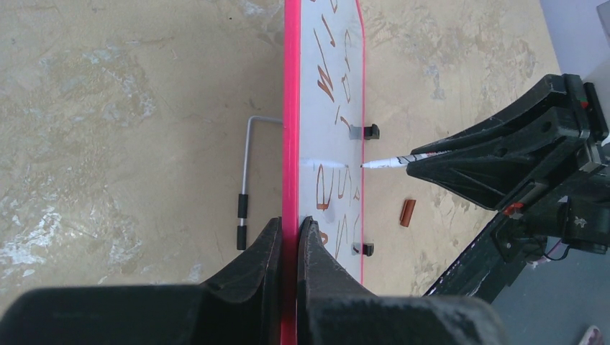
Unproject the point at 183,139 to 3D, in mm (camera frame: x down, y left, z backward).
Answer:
(-37, 130, -318)

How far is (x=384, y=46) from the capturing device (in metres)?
0.434

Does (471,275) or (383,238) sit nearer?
(383,238)

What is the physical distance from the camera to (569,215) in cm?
48.0

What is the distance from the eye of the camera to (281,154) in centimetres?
36.6

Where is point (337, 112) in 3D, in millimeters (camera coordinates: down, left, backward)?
(-43, -19, -212)

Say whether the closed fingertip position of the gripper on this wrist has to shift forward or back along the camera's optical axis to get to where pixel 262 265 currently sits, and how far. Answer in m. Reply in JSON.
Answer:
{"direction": "back", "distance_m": 0.059}

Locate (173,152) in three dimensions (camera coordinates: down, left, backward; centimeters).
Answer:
(-2.4, 14.0, -31.4)

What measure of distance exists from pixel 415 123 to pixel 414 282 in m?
0.238

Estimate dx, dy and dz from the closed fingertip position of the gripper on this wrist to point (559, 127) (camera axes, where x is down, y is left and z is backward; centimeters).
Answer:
(-5.3, -15.9, -3.7)

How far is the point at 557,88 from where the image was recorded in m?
0.204

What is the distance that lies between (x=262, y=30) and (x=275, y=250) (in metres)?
0.319

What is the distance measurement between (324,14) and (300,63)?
6.2 centimetres

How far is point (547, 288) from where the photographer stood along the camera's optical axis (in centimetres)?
61.2

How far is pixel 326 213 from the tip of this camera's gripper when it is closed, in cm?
3.7

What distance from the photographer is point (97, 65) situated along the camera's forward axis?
0.284m

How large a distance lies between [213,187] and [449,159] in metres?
0.234

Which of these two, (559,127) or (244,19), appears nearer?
(559,127)

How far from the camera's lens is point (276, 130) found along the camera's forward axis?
0.363 metres

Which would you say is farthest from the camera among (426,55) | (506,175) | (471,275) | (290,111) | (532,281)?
(532,281)

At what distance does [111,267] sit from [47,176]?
0.099 m

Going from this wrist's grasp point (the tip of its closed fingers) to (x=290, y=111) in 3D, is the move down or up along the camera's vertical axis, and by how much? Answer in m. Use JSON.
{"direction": "up", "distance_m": 0.050}

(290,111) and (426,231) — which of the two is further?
(426,231)

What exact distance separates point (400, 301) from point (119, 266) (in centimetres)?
33.2

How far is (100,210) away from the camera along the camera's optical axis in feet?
0.940

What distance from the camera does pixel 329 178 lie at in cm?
18.9

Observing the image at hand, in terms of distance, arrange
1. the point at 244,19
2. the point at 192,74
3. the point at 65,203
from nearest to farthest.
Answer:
the point at 65,203 → the point at 192,74 → the point at 244,19
